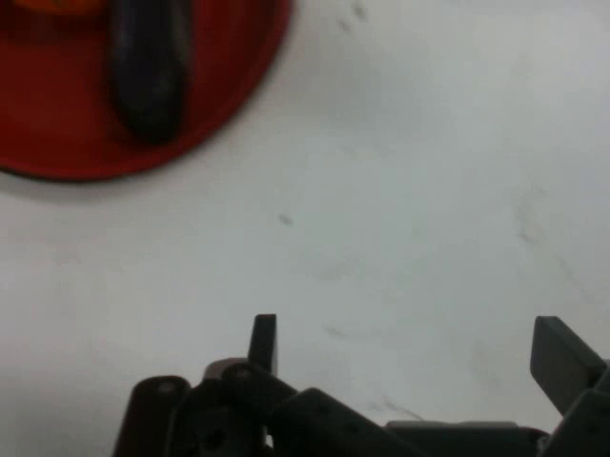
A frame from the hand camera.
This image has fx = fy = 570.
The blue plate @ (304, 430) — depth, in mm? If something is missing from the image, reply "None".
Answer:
None
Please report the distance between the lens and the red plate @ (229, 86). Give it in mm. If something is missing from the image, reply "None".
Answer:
Roughly 315 millimetres
